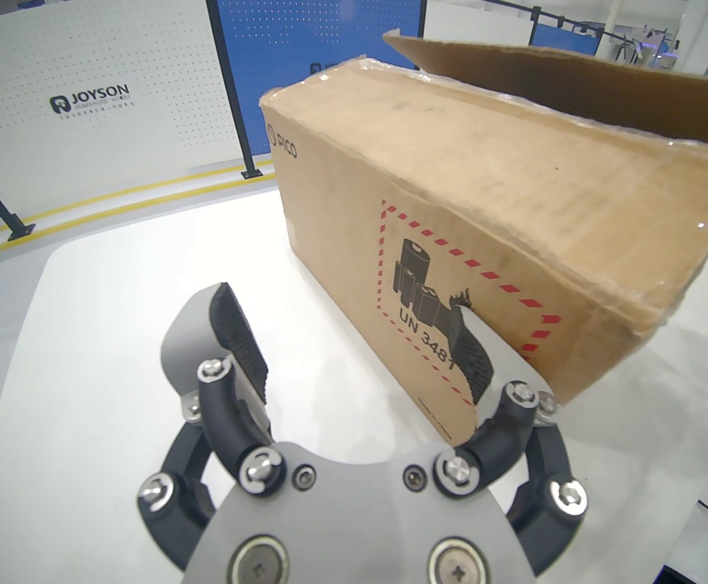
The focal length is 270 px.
(1) From the camera, how far is the spot at <174, 42> in feet? No need to be exact. Leave out the unit.
Solution: 4
(2) Given 8 feet, is the spot at <115, 98> nearer the camera than that? True or false?
Solution: True.
(3) I wonder if the spot at <267, 11> is further away from the camera than the spot at <569, 350>. True or false?
Solution: True.
(4) Please tell me the depth of the spot at <145, 215> as seen from the camera. Use feet. No need to be exact. Leave out the unit.
Solution: 5
(5) What's the range from the camera to the spot at <180, 186> in feet? No need to be exact. Leave out the unit.
Solution: 6
(6) Checking: how far is the spot at <267, 11> from the spot at <349, 37> in feet? No need to be exact. Leave out the unit.
Solution: 2
(7) So how far away from us is the spot at <349, 37> in this picture in feet? No need to be exact. Leave out the unit.
Solution: 6
